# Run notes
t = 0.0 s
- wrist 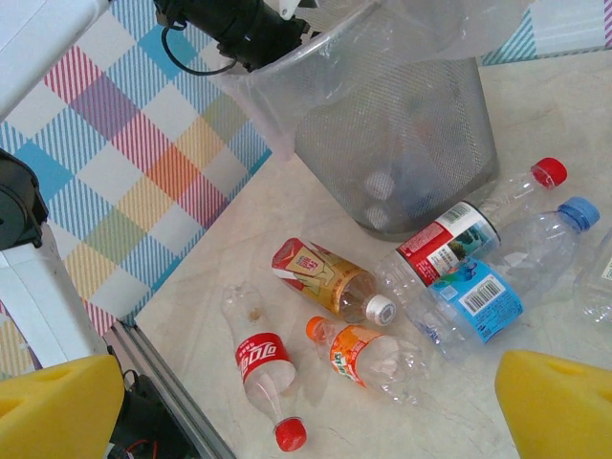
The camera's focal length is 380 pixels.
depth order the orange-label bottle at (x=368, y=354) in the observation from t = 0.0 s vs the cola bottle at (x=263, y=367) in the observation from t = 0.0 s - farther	The cola bottle.
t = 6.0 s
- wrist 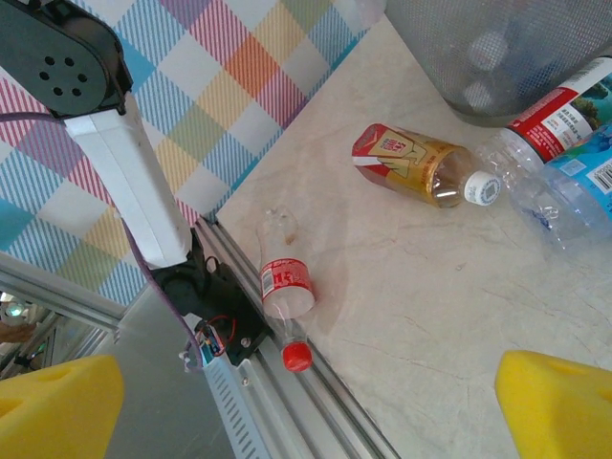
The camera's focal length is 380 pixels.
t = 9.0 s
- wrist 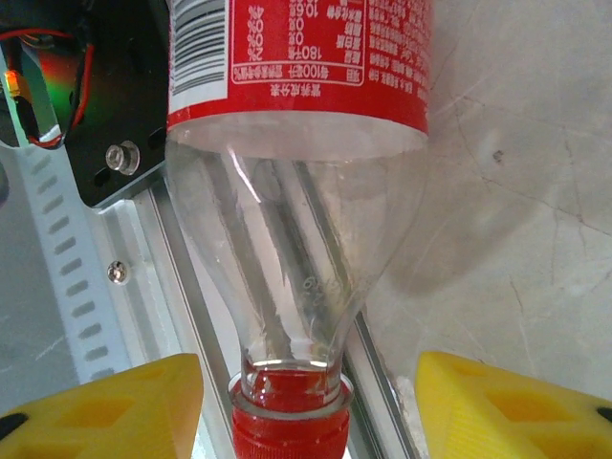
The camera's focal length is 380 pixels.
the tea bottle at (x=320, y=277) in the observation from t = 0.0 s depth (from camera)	444 mm.
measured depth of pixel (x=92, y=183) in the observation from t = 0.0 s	702 mm.
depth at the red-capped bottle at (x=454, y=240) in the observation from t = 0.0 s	384 mm.
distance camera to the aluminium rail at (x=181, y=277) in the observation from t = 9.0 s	154 mm.
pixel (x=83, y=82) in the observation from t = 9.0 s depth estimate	159 mm.
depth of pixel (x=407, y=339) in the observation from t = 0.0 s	407 mm.
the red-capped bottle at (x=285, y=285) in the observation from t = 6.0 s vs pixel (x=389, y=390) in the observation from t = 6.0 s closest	Pixel (x=389, y=390) in the observation from t = 6.0 s.
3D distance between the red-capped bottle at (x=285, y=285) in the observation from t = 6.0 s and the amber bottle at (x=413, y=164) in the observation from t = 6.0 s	192 mm.
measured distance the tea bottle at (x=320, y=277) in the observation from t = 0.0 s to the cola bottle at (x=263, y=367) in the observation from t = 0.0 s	120 mm.
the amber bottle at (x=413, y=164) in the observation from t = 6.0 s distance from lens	386 mm.
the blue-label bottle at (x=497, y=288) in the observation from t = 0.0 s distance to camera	323 mm.
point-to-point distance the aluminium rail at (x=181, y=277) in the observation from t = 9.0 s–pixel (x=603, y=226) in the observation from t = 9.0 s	140 mm.
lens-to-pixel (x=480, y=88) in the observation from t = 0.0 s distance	382 mm.
